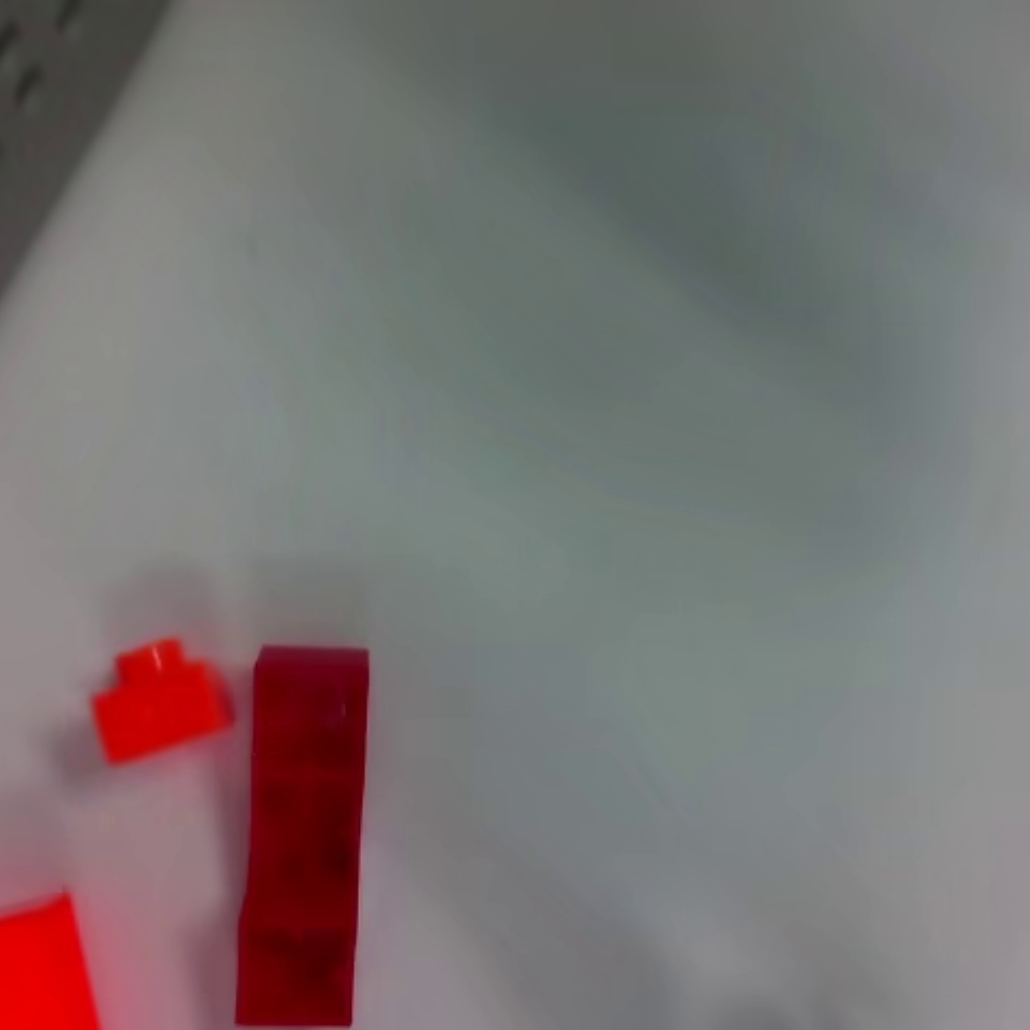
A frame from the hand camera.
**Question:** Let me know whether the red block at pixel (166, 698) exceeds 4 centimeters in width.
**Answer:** no

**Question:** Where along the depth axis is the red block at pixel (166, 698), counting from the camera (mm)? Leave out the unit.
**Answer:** 174

